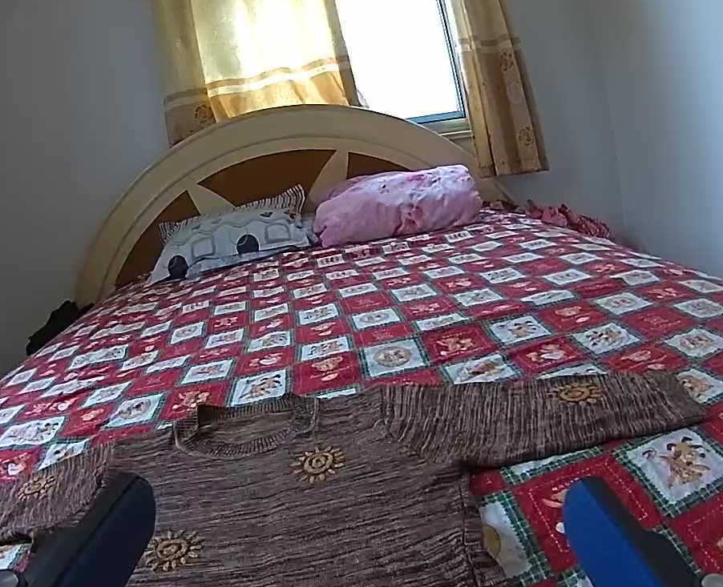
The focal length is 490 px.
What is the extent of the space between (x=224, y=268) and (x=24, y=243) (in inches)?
39.46

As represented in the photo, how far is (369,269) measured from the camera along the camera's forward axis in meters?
1.236

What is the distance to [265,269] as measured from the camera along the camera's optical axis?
1.484 meters

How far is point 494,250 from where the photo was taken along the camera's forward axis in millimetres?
1203

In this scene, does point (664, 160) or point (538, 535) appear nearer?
point (538, 535)

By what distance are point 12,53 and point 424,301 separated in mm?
2047

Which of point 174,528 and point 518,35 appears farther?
point 518,35

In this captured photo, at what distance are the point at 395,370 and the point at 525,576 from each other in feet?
1.349

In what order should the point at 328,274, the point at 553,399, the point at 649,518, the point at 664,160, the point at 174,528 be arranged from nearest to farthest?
the point at 649,518 → the point at 174,528 → the point at 553,399 → the point at 328,274 → the point at 664,160

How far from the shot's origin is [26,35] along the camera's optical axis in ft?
5.100

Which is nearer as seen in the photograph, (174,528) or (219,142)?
(174,528)

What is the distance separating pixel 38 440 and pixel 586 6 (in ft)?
7.850

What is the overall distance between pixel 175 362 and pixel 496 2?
5.763 feet

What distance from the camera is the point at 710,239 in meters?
1.467

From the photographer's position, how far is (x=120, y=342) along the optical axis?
3.651 ft

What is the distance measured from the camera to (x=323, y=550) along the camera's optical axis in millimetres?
359

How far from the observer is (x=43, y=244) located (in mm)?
1764

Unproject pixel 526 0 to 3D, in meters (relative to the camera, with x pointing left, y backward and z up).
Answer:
(-0.693, -1.757, 1.262)

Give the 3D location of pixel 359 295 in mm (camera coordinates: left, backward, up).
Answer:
(4, -1062, -3)

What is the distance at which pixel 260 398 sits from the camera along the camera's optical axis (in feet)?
2.214

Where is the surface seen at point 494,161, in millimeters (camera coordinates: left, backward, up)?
(-514, -1829, 518)

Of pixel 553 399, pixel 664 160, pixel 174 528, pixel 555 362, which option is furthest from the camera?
pixel 664 160

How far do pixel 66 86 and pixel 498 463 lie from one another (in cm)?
208.2
